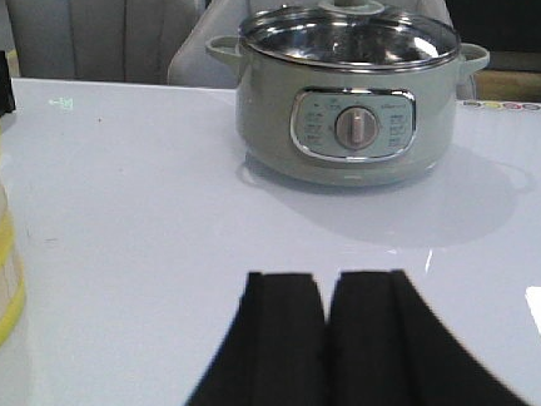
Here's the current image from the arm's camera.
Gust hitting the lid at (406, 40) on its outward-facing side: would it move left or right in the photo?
left

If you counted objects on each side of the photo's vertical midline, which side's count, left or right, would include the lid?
right

